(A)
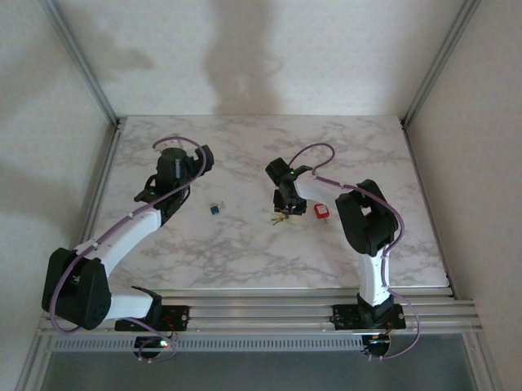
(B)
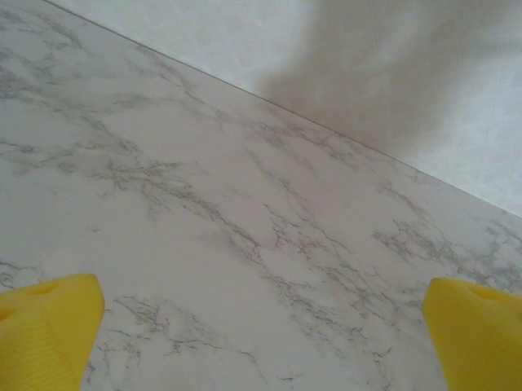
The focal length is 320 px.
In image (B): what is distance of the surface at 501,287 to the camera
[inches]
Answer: 18.4 inches
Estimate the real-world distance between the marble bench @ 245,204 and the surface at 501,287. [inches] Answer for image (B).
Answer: 16.0 inches
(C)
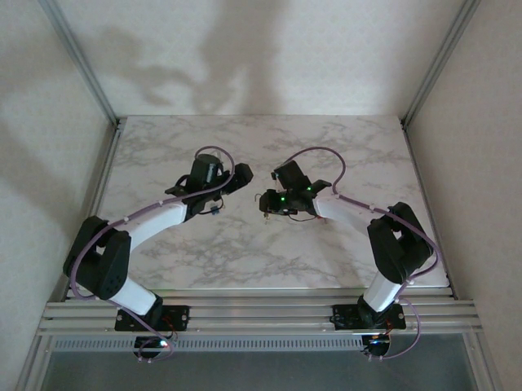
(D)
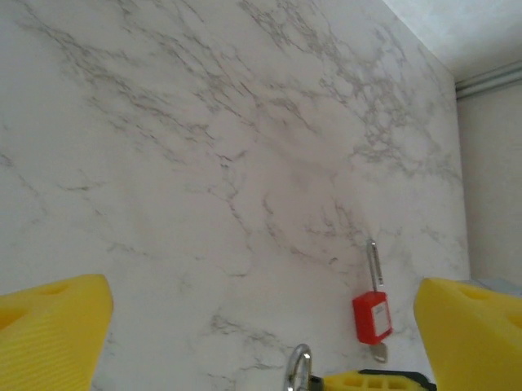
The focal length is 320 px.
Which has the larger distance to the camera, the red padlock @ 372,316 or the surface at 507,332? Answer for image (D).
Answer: the red padlock @ 372,316
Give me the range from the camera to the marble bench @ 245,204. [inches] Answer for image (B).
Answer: 14.5 inches
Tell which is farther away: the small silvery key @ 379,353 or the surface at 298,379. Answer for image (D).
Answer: the small silvery key @ 379,353
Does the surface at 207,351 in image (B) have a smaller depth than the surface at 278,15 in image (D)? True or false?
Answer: true
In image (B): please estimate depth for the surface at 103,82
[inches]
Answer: 15.1 inches
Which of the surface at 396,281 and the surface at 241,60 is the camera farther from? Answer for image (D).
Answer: the surface at 396,281
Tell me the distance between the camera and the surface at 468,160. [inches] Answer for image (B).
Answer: 20.2 inches
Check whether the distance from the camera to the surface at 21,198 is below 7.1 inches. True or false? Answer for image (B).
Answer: false
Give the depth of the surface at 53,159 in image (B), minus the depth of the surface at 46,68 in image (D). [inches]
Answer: 5.0 inches
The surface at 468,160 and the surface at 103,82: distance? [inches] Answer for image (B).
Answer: 21.5 inches
